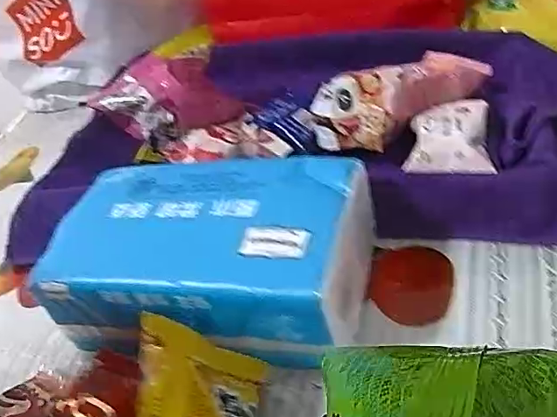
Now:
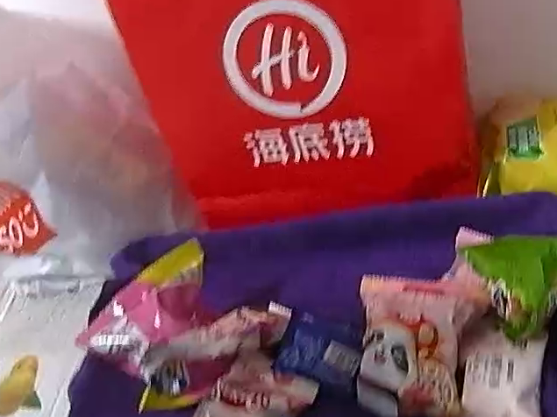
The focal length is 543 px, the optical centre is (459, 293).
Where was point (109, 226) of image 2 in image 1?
[132, 34]
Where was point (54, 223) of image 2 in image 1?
[85, 28]
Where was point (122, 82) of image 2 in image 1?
out of view
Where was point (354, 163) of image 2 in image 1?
out of view
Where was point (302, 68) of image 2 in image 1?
out of view
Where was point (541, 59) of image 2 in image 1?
out of view
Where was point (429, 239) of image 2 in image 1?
[407, 60]
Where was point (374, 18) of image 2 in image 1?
out of view
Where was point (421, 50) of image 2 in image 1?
out of view
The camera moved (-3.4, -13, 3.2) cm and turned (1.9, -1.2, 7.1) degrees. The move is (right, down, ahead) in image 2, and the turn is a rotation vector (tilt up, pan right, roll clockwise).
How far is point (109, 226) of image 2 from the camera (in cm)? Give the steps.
Match in image 1: (132, 34)
Lens distortion: too large to triangulate
Depth by eye ≈ 37.2 cm
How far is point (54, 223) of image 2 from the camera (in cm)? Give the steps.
Match in image 1: (85, 28)
Lens distortion: too large to triangulate
Depth by eye ≈ 34.4 cm
